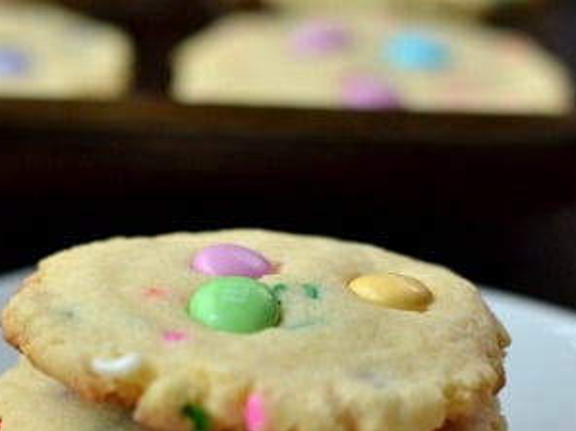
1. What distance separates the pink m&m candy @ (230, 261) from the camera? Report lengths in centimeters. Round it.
41 centimeters
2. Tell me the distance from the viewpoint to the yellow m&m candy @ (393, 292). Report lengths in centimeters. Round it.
40 centimeters
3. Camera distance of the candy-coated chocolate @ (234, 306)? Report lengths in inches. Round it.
15 inches
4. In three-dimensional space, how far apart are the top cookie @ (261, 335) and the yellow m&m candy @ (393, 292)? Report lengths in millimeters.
29 millimeters
